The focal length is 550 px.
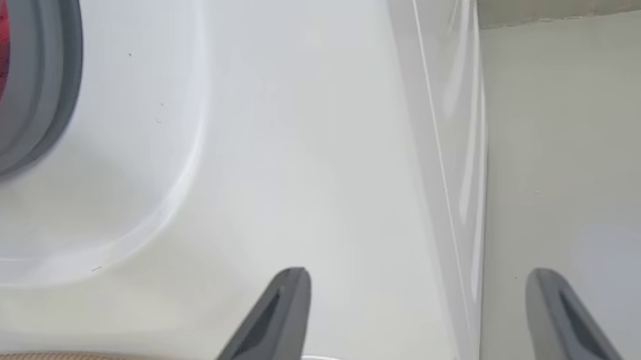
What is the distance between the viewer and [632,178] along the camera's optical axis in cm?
55.8

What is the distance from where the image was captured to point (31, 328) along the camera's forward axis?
1.384ft

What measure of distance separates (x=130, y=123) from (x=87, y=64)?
0.110 feet

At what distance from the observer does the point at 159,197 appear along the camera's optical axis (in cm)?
31.0

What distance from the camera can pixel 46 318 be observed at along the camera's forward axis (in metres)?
0.405

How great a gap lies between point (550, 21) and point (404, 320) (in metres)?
0.717

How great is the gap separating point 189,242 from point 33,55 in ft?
0.379

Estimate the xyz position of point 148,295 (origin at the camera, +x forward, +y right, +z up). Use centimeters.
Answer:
(35.4, -10.6, -7.3)

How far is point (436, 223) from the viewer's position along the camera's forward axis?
260mm

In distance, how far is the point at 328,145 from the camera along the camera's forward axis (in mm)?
238

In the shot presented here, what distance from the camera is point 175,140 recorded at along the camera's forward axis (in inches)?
11.03

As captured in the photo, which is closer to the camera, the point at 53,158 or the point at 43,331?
the point at 53,158

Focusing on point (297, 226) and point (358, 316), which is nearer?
point (297, 226)

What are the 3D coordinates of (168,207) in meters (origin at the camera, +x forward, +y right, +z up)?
(0.298, -0.079, -0.015)

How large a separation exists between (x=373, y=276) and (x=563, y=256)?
310mm

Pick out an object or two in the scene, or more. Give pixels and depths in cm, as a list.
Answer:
- washing machine (313, 75): 21.7 cm

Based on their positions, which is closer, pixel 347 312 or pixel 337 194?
pixel 337 194

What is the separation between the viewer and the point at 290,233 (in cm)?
28.2
